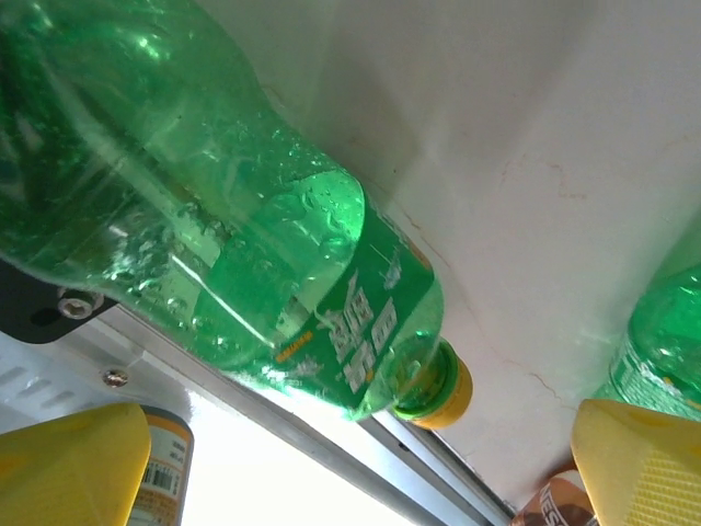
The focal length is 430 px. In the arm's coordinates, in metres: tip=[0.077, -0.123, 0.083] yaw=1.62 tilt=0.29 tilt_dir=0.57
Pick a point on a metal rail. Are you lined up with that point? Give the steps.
Metal rail: at (460, 488)
Going straight down, the gripper lands at: (351, 385)
Offset right in the picture ~ 0.081 m
Offset up in the picture ~ -0.228 m
Picture right, in the arm's axes = (cos(yaw), sin(yaw)) = (cos(1.62), sin(1.62)) = (-0.049, 0.999)
Picture up, in the arm's axes = (-sin(yaw), cos(yaw)) = (-0.999, -0.049)
Move = offset right * picture right + offset up * picture up = 0.081 * (-0.049, 0.999) + (-0.228) * (-0.999, -0.049) = (0.224, 0.092) m
Goal = tip + move = (0.077, -0.123) + (0.224, 0.092) = (0.301, -0.031) m
Distance to move = sqrt(0.224**2 + 0.092**2) = 0.242 m
Lined up (within 0.02 m)? 0.242 >= 0.02, so no
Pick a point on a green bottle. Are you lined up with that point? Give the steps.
Green bottle: at (252, 241)
Going straight down, the gripper lands at: (351, 385)
Offset right in the picture ~ -0.018 m
Offset up in the picture ~ 0.031 m
Picture right, in the arm's axes = (cos(yaw), sin(yaw)) = (cos(1.62), sin(1.62)) = (-0.049, 0.999)
Picture up, in the arm's axes = (-sin(yaw), cos(yaw)) = (-0.999, -0.049)
Move = offset right * picture right + offset up * picture up = -0.018 * (-0.049, 0.999) + 0.031 * (-0.999, -0.049) = (-0.030, -0.020) m
Goal = tip + move = (0.077, -0.123) + (-0.030, -0.020) = (0.047, -0.143) m
Distance to move = sqrt((-0.030)**2 + (-0.020)**2) = 0.036 m
Lined up (within 0.02 m)? 0.036 >= 0.02, so no
